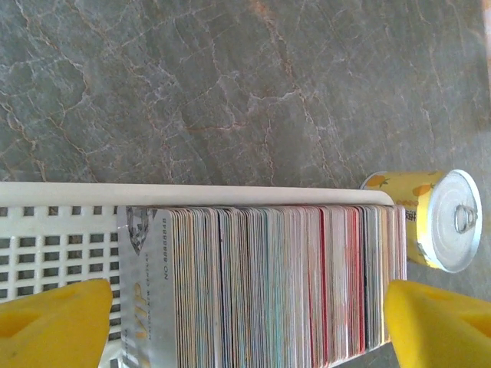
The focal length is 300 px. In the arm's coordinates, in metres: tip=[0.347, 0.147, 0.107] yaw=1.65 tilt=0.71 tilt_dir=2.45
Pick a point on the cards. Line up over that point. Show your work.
Cards: at (268, 284)
Where the gripper would land: (206, 270)
Gap right in the picture ≈ 0.031 m
Gap up in the picture ≈ -0.011 m
Picture right, in the arm's axes = (cos(yaw), sin(yaw)) = (cos(1.65), sin(1.65)) = (-0.079, 0.997)
Picture up, in the arm's axes = (-sin(yaw), cos(yaw)) = (-0.997, -0.079)
Move = gap right × picture right + gap up × picture up = 0.031 × (-0.079, 0.997) + (-0.011) × (-0.997, -0.079) = (0.009, 0.032) m
New position = tip + move = (0.347, 0.147) + (0.009, 0.032) = (0.356, 0.179) m
Length of the move = √(0.009² + 0.032²) = 0.033 m
Already lined up (within 0.02 m)? 0.033 ≥ 0.02, so no
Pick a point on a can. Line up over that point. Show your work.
Can: at (430, 218)
Where the gripper would land: (206, 270)
Gap right in the picture ≈ 0.160 m
Gap up in the picture ≈ 0.014 m
Picture right, in the arm's axes = (cos(yaw), sin(yaw)) = (cos(1.65), sin(1.65)) = (-0.079, 0.997)
Picture up, in the arm's axes = (-sin(yaw), cos(yaw)) = (-0.997, -0.079)
Move = gap right × picture right + gap up × picture up = 0.160 × (-0.079, 0.997) + 0.014 × (-0.997, -0.079) = (-0.027, 0.158) m
New position = tip + move = (0.347, 0.147) + (-0.027, 0.158) = (0.320, 0.305) m
Length of the move = √((-0.027)² + 0.158²) = 0.160 m
Already lined up (within 0.02 m)? 0.160 ≥ 0.02, so no
